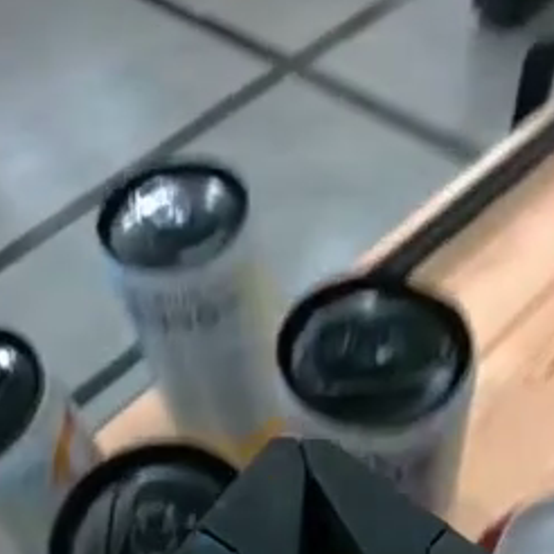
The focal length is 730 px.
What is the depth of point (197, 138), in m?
2.159
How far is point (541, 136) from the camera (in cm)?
66.0
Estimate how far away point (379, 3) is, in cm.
243.3
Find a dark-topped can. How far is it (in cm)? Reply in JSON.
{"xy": [174, 237], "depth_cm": 24.0}
